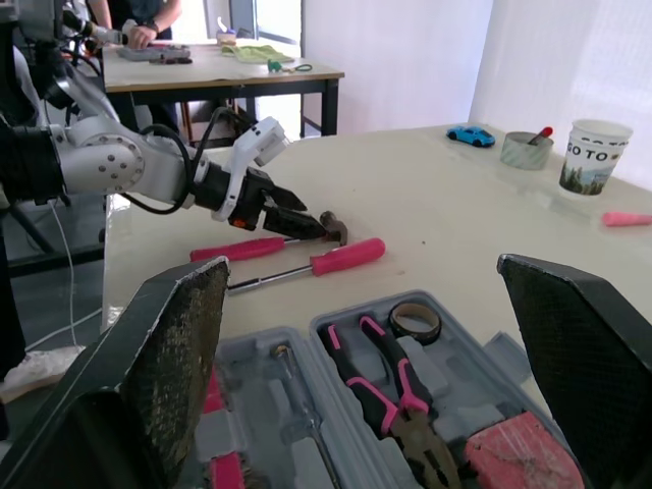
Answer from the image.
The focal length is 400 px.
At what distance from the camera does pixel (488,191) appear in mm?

~614 millimeters

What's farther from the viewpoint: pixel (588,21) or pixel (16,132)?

Pixel (588,21)

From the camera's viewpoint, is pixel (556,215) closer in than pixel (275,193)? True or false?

False

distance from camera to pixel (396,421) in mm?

~255 millimeters

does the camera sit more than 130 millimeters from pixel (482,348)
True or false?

True

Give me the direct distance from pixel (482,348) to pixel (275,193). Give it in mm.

~247 millimeters

